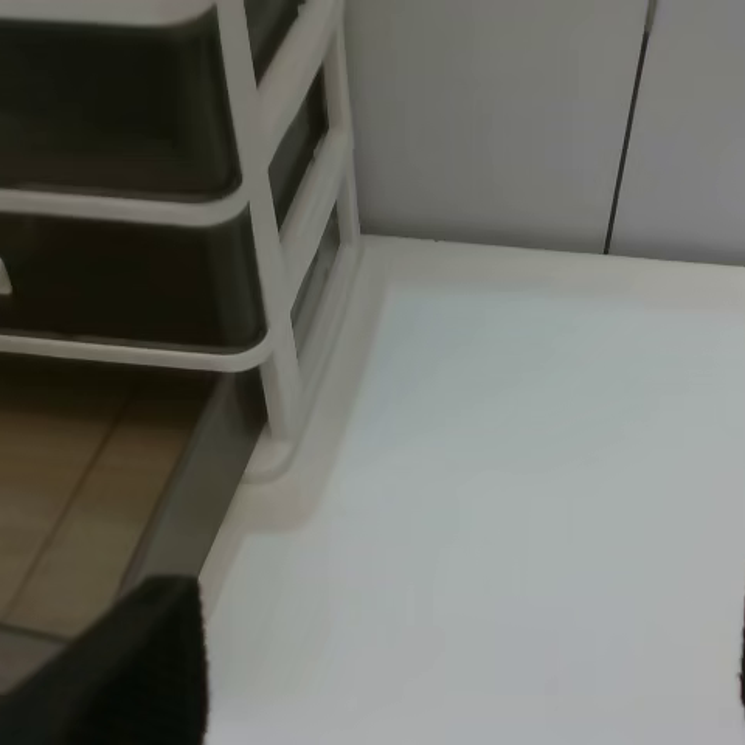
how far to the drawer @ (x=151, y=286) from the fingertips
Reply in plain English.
The drawer @ (x=151, y=286) sits 34.3cm from the gripper's fingertips.
